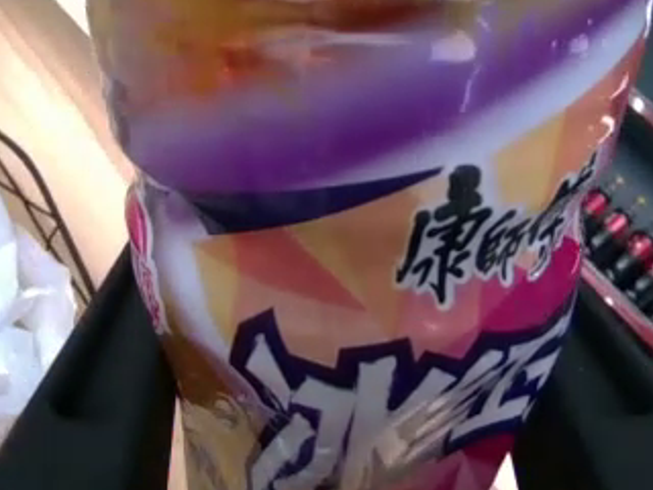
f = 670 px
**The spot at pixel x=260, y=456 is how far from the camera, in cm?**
Approx. 8.7 centimetres.

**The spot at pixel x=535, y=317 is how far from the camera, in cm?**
Approx. 8.0 centimetres.

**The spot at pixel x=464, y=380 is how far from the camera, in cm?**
Approx. 8.0 centimetres.

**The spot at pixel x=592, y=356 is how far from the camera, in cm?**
Approx. 9.2 centimetres.

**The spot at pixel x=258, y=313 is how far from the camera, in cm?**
Approx. 7.4 centimetres.

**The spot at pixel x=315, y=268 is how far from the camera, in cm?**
Approx. 7.0 centimetres.

